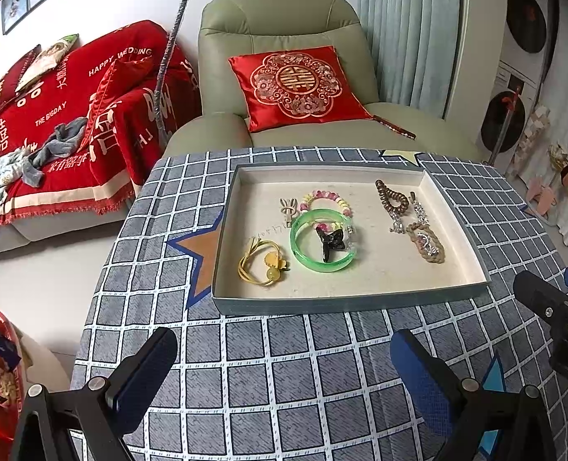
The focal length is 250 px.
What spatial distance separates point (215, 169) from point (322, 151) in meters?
0.190

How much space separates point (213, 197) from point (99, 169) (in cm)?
61.9

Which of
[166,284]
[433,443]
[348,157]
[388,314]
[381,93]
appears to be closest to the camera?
[433,443]

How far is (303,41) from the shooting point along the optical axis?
0.868m

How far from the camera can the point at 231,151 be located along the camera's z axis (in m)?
0.447

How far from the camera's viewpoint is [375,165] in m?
0.354

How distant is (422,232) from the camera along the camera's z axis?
0.298 metres

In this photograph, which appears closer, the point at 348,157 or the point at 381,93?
the point at 348,157

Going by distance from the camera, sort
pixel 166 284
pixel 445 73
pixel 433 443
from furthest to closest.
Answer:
pixel 445 73 > pixel 166 284 > pixel 433 443

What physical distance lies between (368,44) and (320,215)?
45.05 inches

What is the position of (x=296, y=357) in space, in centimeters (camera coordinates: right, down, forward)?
(1.1, 11.0, 20.2)

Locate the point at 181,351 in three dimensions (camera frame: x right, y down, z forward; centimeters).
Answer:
(-9.6, 11.1, 20.5)

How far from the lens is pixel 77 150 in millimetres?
765

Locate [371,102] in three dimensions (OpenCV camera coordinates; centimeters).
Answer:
(39.6, -59.2, 101.2)

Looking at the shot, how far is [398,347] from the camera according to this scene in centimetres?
9.4

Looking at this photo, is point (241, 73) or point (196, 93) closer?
point (241, 73)

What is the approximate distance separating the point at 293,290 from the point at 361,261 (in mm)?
83

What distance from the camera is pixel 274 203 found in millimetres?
337

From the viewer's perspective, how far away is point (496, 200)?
1.199ft

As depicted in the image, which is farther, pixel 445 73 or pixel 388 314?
pixel 445 73

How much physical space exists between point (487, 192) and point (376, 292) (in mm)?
368

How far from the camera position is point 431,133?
0.697 meters

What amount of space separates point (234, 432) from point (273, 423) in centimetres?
3.4
